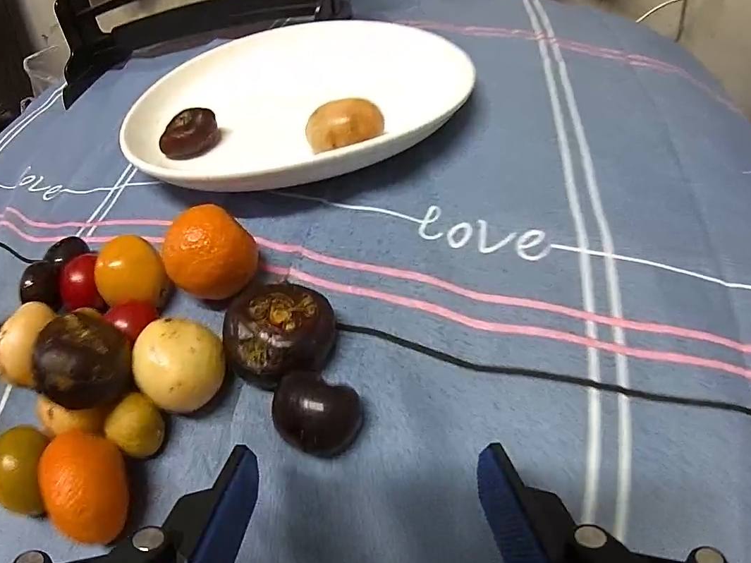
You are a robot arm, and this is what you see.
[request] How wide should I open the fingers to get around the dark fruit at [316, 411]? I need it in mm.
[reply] Around 33mm.
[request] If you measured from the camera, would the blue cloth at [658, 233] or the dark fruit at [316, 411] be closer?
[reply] The dark fruit.
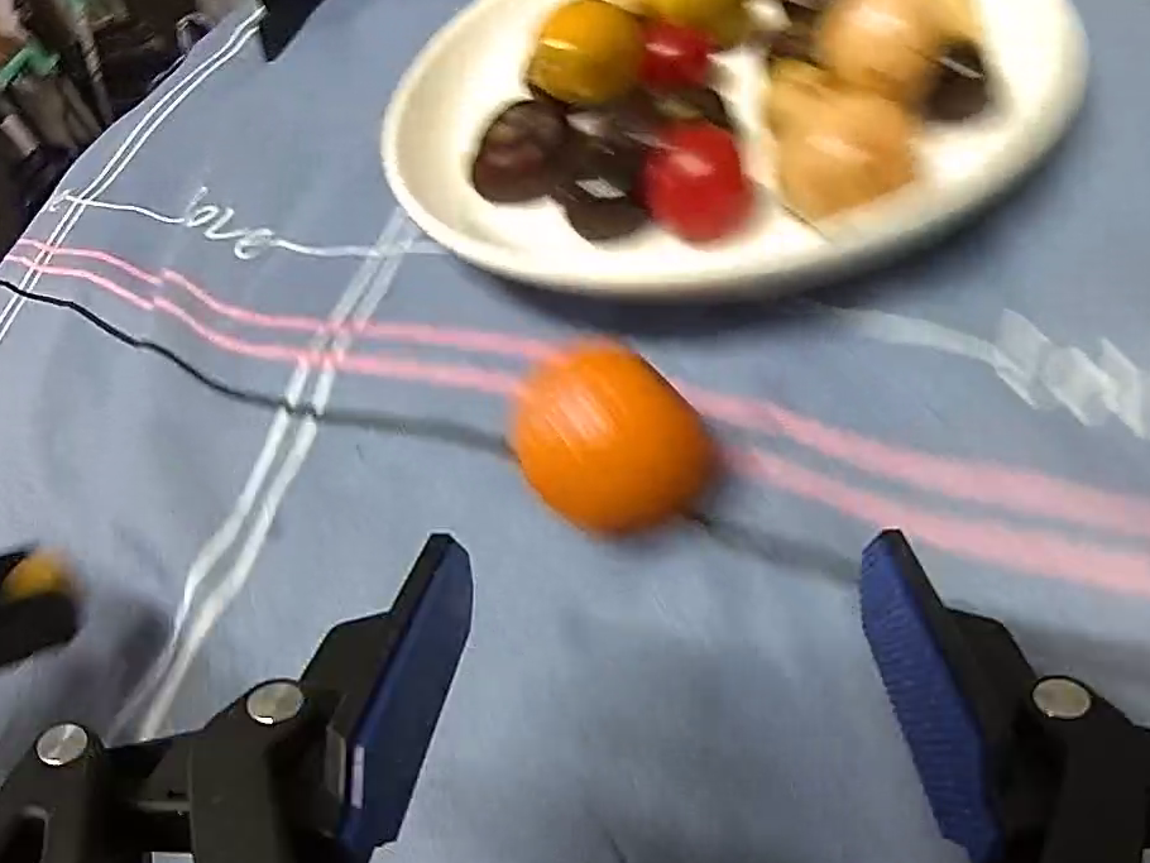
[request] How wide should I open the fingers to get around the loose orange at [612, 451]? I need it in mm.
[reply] Around 48mm.
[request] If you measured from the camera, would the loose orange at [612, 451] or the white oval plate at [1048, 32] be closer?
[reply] The loose orange.
